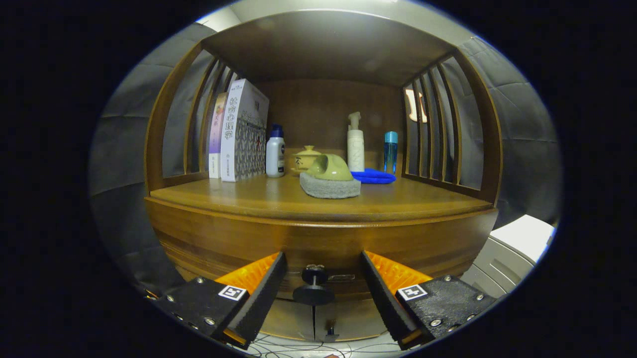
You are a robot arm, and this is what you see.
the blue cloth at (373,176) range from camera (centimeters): 32
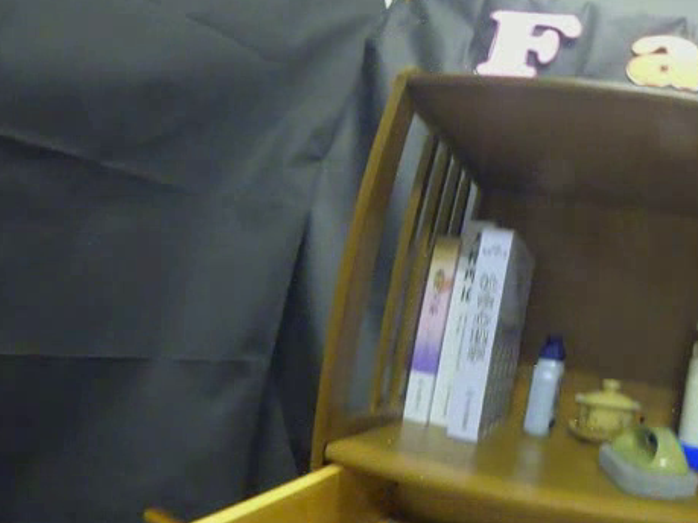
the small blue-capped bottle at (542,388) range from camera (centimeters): 51
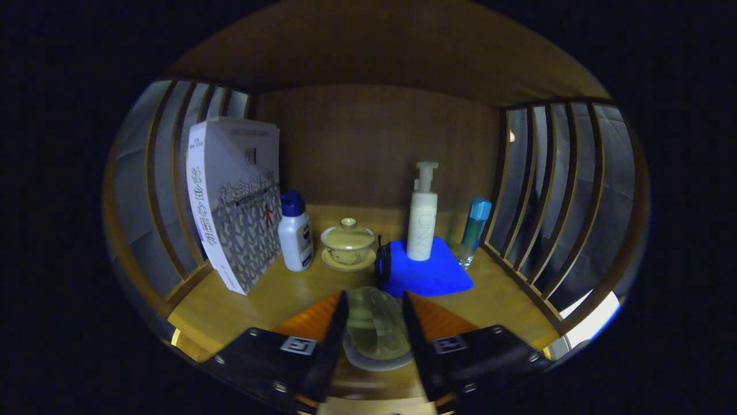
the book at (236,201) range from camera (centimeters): 18
